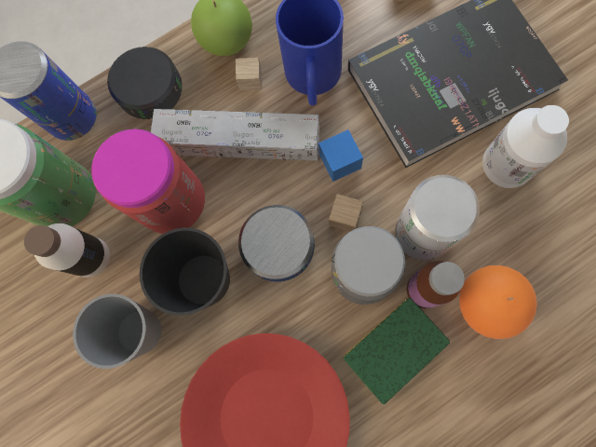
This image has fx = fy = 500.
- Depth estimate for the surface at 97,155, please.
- 49.7 cm
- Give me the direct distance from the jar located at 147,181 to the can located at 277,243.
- 15.5 cm
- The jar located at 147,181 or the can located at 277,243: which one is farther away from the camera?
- the can
